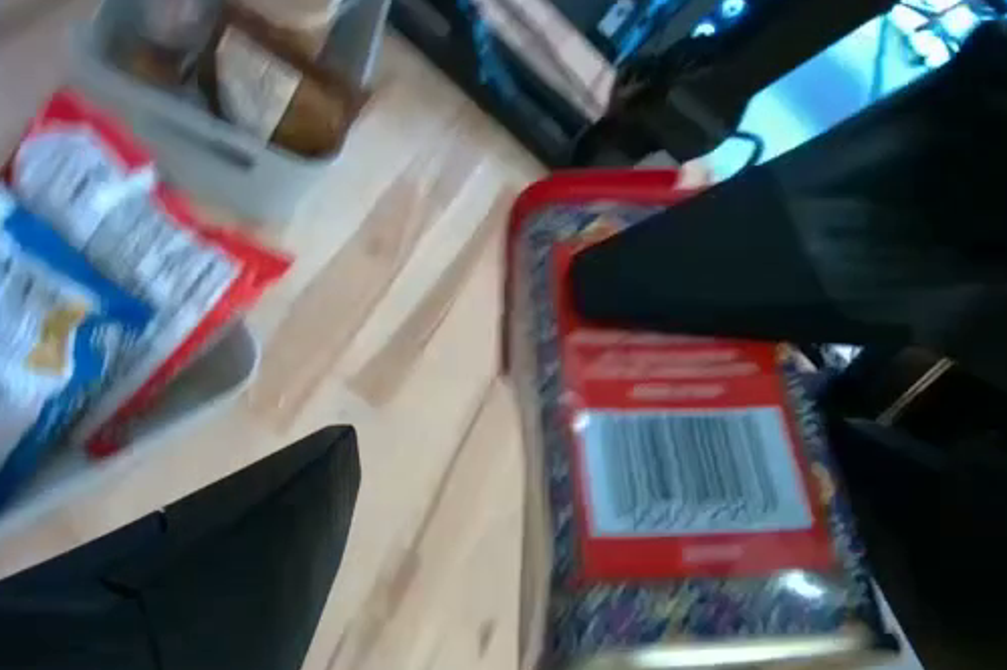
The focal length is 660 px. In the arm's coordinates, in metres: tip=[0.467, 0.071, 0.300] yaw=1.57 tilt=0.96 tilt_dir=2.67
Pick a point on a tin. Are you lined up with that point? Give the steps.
Tin: pixel (685, 473)
Going straight down, the gripper lands at: (613, 458)
Error right in the picture ≈ -0.003 m
Error up in the picture ≈ -0.007 m
Picture right, in the arm's axes = (cos(yaw), sin(yaw)) = (cos(1.57), sin(1.57)) = (0.001, 1.000)
Picture up, in the arm's axes = (-sin(yaw), cos(yaw)) = (-1.000, 0.001)
Move = error right × picture right + error up × picture up = -0.003 × (0.001, 1.000) + (-0.007) × (-1.000, 0.001) = (0.007, -0.003) m
New position = tip + move = (0.467, 0.071) + (0.007, -0.003) = (0.474, 0.068) m
Distance to move = √(0.007² + (-0.003)²) = 0.008 m
Lined up (within 0.02 m)? 0.008 < 0.02, so yes
